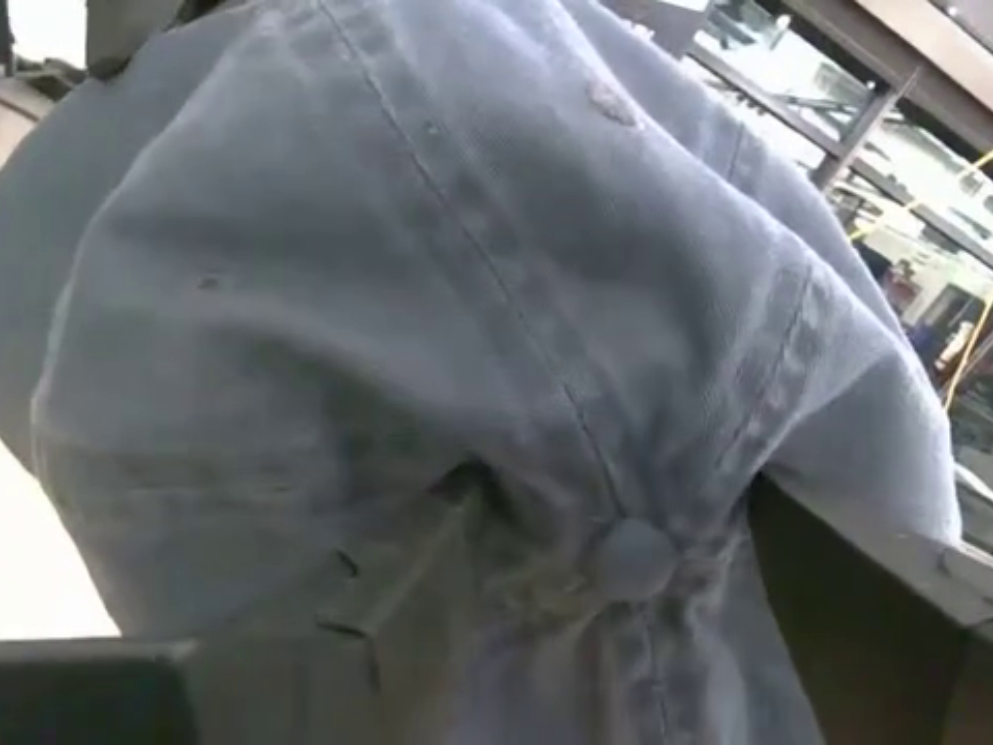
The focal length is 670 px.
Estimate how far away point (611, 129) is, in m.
0.093
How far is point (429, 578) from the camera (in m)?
0.073
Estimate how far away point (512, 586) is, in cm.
9.9
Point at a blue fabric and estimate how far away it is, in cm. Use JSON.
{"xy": [454, 249], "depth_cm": 9.2}
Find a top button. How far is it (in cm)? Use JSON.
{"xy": [632, 559], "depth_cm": 9.3}
